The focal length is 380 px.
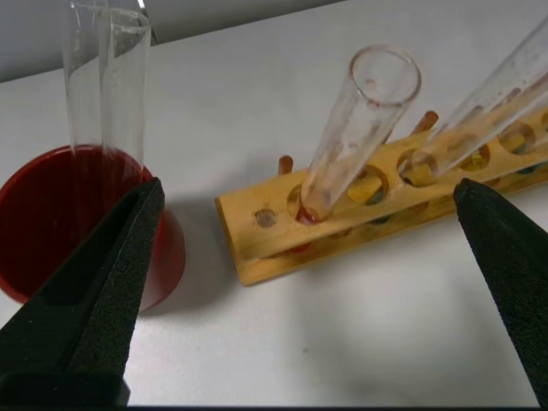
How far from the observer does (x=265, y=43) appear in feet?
1.072

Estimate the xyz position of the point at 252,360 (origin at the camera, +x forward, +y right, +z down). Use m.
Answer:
(0.241, -0.014, 0.098)

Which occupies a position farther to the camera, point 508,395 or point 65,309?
point 508,395

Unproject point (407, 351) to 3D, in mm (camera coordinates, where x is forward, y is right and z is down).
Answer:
(244, 85, 94)

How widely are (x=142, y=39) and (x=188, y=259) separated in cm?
16.3

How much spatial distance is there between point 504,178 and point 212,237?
0.211m

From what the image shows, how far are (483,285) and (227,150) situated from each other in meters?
0.205

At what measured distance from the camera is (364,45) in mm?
328

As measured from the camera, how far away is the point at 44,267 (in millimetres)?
202

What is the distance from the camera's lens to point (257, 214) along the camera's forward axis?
0.182 metres

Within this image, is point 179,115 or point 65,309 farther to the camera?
point 179,115

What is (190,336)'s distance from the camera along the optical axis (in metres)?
0.245

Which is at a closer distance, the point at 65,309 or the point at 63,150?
the point at 65,309

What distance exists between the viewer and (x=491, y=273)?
0.102 metres

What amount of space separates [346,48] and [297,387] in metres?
0.268

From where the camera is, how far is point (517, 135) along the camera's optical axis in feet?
0.653

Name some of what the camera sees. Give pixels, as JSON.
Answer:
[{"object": "red tube", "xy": [364, 116]}]

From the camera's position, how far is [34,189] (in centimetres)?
19.7
